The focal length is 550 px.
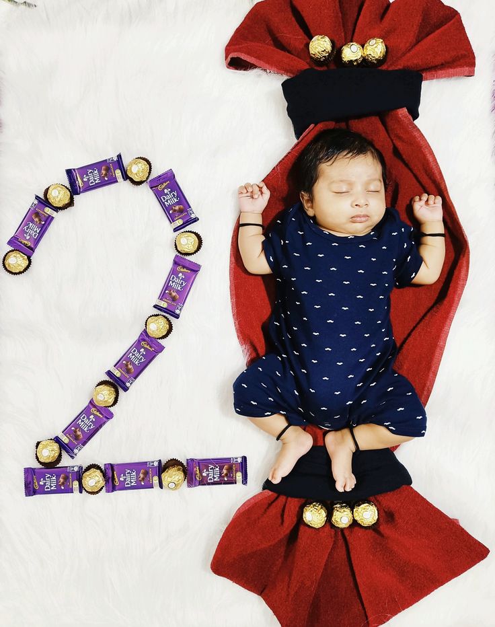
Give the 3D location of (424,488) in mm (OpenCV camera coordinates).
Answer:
(370, 365, 1143)

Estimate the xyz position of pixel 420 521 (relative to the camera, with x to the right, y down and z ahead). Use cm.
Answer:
(34, 41, 107)

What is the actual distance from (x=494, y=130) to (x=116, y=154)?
30.8 inches

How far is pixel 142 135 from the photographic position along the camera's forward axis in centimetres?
115

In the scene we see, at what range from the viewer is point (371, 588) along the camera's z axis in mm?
1046

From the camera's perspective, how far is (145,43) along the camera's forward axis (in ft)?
3.74

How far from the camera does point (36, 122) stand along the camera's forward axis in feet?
3.76

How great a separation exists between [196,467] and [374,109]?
0.79 m

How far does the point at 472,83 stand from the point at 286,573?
3.45ft

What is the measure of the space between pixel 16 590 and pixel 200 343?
0.65m

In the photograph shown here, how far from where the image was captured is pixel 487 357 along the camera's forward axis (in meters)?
1.13

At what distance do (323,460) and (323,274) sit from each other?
37 cm

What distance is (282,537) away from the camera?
1.09m

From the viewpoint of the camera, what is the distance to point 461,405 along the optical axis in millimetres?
1137

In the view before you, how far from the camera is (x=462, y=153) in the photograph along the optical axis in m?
1.12

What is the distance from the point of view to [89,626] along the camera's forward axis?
3.76 feet

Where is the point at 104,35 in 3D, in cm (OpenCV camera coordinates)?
(-30, -58, 114)

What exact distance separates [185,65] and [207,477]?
2.83 ft
